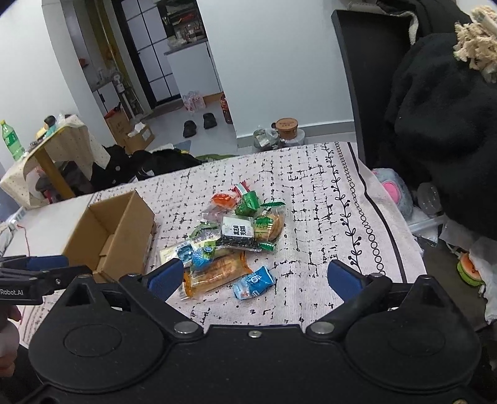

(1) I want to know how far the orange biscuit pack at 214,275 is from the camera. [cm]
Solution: About 33.0 centimeters
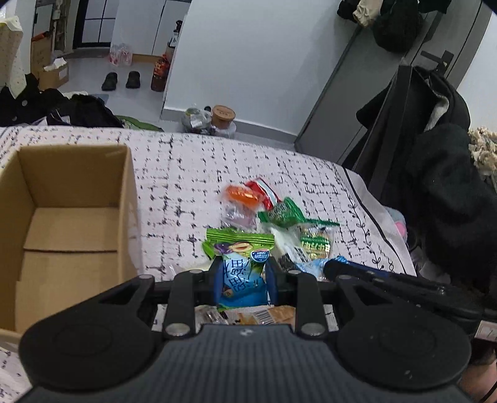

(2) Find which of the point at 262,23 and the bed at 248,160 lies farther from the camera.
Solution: The point at 262,23
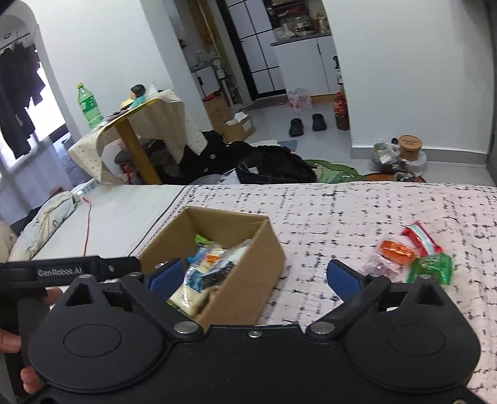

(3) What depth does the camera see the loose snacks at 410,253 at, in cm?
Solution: About 23.7 centimeters
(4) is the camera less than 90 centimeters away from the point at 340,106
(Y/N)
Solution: N
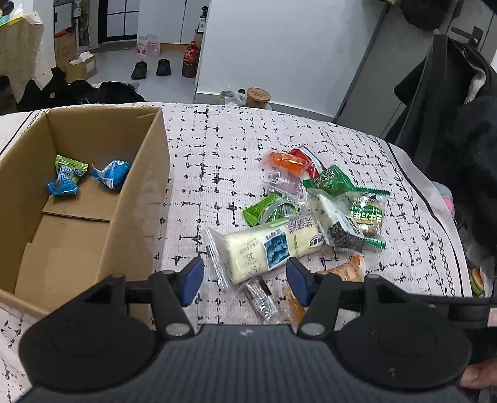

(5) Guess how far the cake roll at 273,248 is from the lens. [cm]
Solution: About 20.3 centimeters
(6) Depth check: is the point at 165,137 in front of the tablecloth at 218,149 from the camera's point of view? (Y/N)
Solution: Y
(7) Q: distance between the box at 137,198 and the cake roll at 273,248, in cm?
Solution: About 12.2 centimeters
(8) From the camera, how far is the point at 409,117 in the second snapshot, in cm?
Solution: About 36.2 centimeters
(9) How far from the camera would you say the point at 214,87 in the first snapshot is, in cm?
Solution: About 239.1 centimeters
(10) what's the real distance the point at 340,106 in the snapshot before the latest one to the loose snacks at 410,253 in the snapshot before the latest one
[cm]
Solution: About 151.5 centimeters
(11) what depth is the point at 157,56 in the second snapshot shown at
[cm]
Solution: About 189.2 centimeters
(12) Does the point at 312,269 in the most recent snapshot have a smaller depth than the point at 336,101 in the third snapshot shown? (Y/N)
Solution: Y
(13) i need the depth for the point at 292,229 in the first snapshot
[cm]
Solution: About 36.6 centimeters
